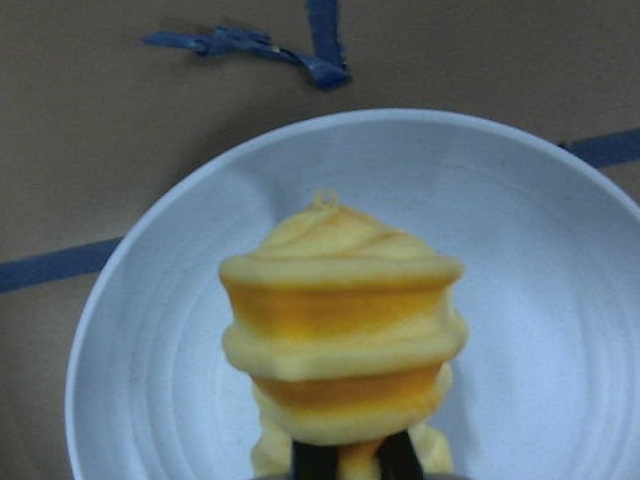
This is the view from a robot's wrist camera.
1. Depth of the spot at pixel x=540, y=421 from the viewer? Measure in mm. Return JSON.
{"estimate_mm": 201}
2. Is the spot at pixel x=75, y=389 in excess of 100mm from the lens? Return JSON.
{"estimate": true}
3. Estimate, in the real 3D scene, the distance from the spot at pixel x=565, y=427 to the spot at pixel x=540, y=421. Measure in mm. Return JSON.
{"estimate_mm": 9}
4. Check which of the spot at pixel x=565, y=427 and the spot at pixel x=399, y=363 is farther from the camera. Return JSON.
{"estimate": "spot at pixel x=565, y=427"}
